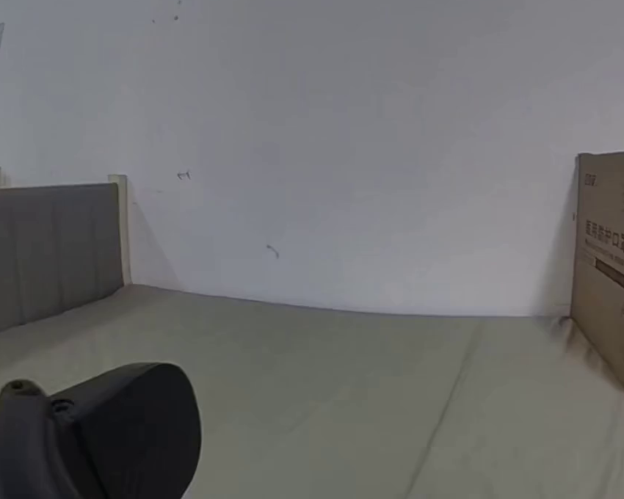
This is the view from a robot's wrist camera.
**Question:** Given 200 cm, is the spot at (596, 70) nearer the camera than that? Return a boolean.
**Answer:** true

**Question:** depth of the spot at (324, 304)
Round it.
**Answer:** 133 cm from the camera.

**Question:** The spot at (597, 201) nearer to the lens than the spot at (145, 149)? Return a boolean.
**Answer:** true

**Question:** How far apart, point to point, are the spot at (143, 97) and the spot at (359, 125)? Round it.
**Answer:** Just about 81 cm.

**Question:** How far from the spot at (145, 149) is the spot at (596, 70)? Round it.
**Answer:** They're about 153 cm apart.

